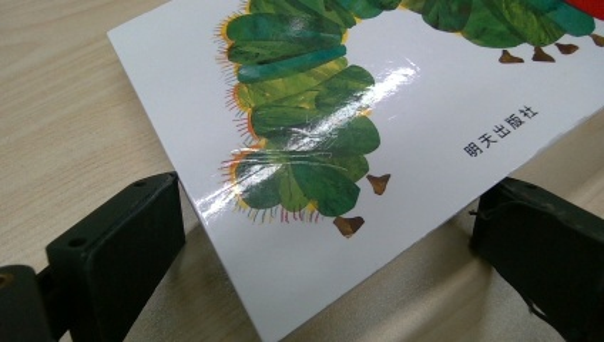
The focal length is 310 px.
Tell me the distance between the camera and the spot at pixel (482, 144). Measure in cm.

approx. 8.1 cm

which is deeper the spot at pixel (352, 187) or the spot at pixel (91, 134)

the spot at pixel (91, 134)

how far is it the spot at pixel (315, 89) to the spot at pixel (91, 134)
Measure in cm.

approx. 9.1 cm

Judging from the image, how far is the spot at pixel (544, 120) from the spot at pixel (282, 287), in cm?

approx. 8.1 cm

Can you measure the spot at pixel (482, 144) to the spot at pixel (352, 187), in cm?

approx. 3.6 cm

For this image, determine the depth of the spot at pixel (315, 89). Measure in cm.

approx. 9.1 cm

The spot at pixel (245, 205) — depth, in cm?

approx. 7.8 cm

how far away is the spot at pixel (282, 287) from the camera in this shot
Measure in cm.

approx. 7.0 cm

